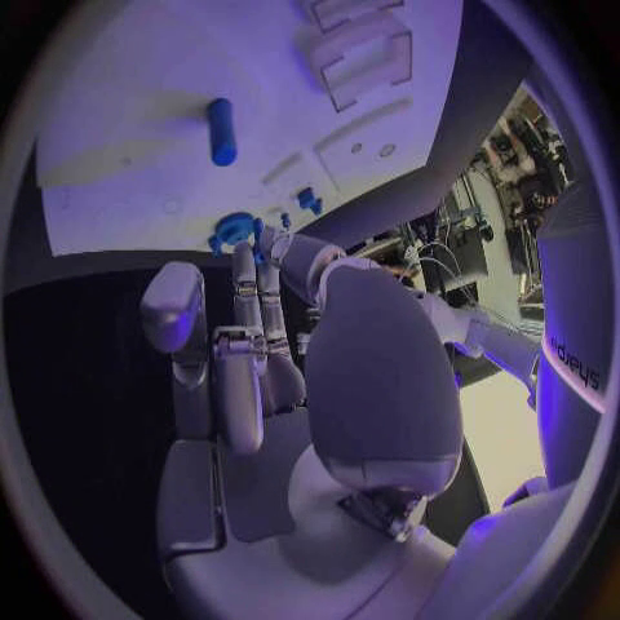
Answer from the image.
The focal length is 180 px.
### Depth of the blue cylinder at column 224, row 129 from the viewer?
about 0.072 m

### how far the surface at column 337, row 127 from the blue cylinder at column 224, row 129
about 0.115 m

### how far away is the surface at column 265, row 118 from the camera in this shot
about 0.103 m

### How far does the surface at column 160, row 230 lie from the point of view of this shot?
about 0.159 m

